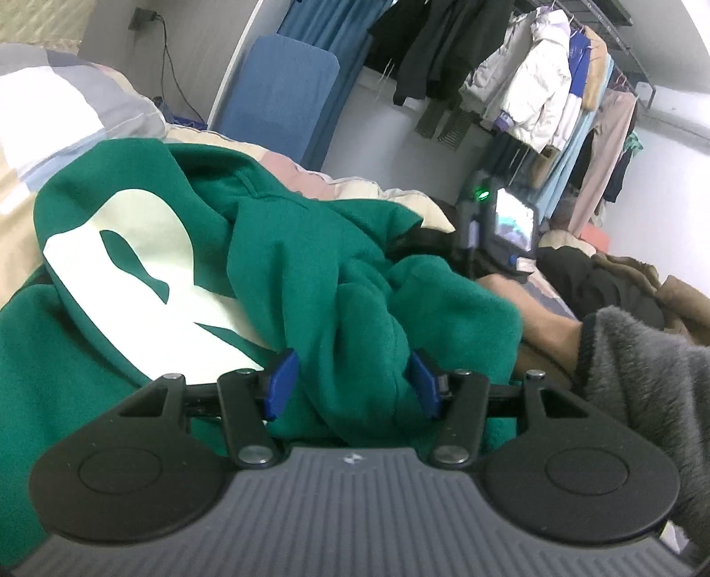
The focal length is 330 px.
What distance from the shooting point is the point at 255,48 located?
1092 millimetres

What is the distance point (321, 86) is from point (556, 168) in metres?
1.306

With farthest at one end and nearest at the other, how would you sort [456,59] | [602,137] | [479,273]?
[602,137]
[456,59]
[479,273]

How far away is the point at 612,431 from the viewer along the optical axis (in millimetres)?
54

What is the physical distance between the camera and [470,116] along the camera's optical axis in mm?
1809

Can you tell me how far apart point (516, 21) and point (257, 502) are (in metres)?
2.120

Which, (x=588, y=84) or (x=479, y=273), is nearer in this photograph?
(x=479, y=273)

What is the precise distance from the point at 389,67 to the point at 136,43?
149.7 cm

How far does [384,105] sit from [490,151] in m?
0.899

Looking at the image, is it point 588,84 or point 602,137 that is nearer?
point 588,84

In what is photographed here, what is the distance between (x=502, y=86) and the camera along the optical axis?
4.455ft

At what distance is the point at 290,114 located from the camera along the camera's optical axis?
1265 millimetres

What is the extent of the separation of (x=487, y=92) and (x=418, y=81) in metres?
0.497

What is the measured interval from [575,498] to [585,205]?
2.081m

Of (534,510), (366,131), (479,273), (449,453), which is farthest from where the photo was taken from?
(366,131)

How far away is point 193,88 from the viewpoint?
43.07 inches

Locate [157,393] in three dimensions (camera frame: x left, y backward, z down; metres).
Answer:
(0.058, -0.082, 0.034)

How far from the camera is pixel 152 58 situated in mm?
943

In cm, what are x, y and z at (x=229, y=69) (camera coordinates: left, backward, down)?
(51.5, -110.1, -86.3)

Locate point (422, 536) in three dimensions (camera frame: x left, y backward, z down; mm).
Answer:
(-11, -40, 41)

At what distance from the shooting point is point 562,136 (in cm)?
127.3

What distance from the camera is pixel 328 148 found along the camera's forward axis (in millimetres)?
2317

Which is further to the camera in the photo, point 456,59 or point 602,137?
point 602,137
